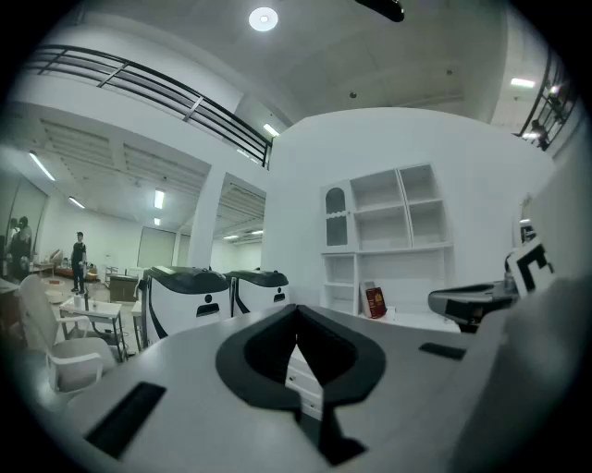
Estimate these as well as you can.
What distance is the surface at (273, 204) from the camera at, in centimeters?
Close to 221.4 cm.
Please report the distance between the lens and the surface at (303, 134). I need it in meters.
Estimated at 2.127 m.
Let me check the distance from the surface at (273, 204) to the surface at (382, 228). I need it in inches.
63.9 in or so.
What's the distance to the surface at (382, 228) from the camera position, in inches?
Its depth is about 45.4 in.
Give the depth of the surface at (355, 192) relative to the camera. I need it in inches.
The camera is 51.6 in from the surface at (355, 192).
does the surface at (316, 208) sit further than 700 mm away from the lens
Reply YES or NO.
YES
